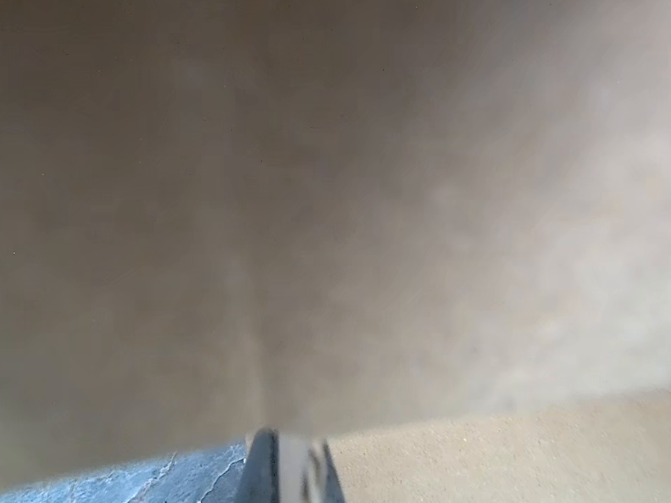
<question>What is the depth value of the surface at [418, 472]?
[A] 20.2 centimeters
[B] 11.1 centimeters
[C] 6.0 centimeters</question>
<answer>A</answer>
<question>How far apart, point to point, are the surface at [48, 499] and the surface at [633, 500]?
[A] 22.9 centimeters
[B] 10.7 centimeters</question>
<answer>A</answer>
<question>How distant is the surface at [545, 484] from the surface at [418, 472]?
[A] 5.0 centimeters
[B] 10.5 centimeters
[C] 2.4 centimeters
[D] 21.8 centimeters</question>
<answer>A</answer>
